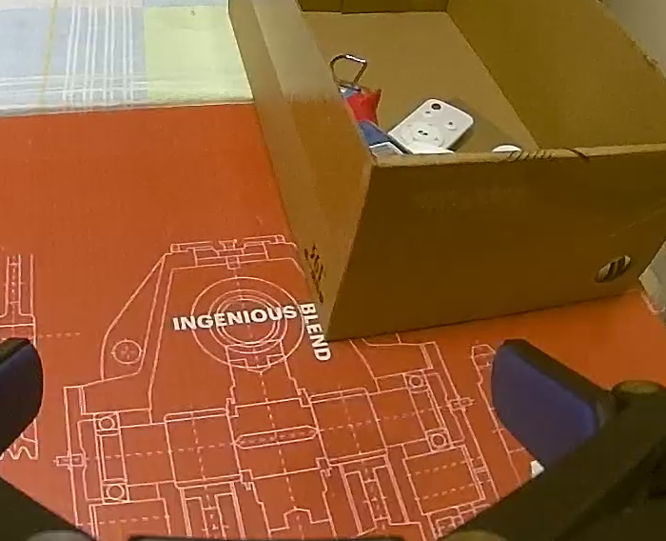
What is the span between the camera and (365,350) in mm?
385

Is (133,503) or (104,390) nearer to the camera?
(133,503)

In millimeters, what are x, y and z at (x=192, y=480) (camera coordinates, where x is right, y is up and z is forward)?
(-63, -99, 319)

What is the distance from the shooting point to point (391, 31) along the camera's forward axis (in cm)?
59.0

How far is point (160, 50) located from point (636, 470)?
51.3 cm

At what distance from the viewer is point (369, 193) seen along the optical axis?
0.297 m

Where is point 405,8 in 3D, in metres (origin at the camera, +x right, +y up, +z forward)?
(0.069, 0.235, 0.612)

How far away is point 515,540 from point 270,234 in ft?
1.205

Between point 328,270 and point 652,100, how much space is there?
22.7cm

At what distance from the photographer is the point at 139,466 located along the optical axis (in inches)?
12.49

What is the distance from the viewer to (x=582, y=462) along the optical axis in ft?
0.263

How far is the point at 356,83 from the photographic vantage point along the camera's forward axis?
0.536m

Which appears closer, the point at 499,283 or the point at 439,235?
the point at 439,235

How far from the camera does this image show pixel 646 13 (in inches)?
38.17

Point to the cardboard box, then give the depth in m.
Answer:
(486,225), 0.337 m

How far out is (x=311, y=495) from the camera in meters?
0.326

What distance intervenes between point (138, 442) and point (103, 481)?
27 millimetres
